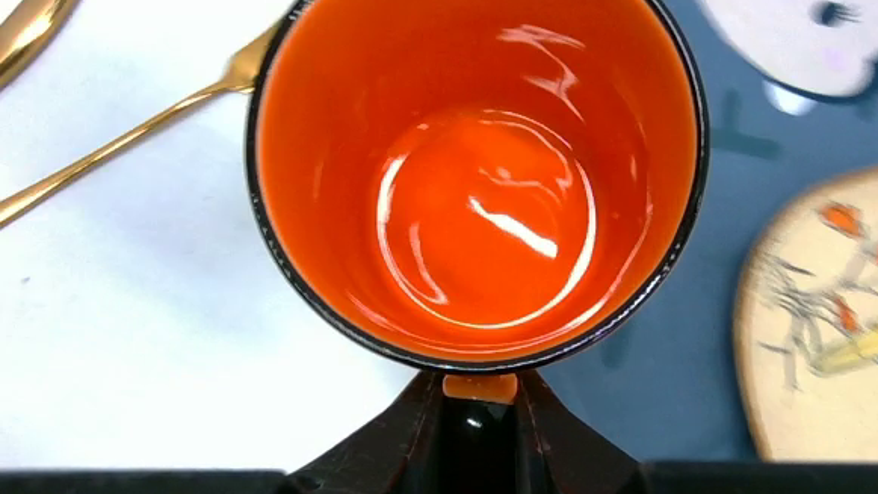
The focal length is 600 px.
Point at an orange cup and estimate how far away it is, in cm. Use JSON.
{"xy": [478, 133], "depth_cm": 16.1}
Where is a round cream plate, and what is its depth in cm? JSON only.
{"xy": [851, 307], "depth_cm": 29.5}
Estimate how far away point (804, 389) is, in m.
0.287
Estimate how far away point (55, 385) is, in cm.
26.2
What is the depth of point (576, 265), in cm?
15.7
